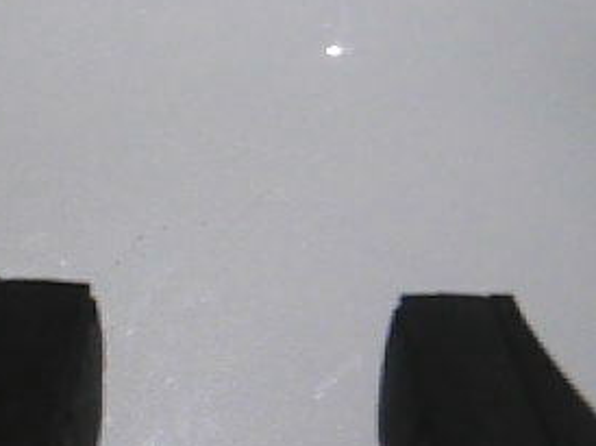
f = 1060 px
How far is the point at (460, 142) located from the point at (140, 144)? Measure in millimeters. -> 161
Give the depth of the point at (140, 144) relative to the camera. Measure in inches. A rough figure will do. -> 21
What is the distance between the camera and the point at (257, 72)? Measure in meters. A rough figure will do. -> 0.58
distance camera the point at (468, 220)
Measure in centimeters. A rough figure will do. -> 50
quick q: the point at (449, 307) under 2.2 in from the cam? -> No.
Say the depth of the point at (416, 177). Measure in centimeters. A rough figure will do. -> 52
